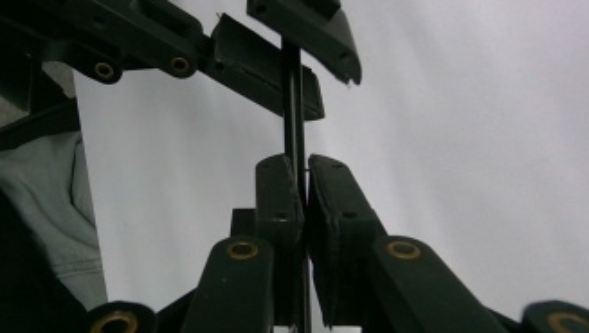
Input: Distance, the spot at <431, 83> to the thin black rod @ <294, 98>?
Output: Approx. 11.4 cm.
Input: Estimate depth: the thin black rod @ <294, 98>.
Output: Approx. 9.7 cm.
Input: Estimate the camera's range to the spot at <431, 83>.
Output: Approx. 18.9 cm.
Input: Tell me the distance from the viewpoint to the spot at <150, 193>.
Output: Approx. 19.3 cm.
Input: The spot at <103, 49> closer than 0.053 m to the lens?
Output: No.
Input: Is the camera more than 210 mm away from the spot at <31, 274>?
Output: Yes.
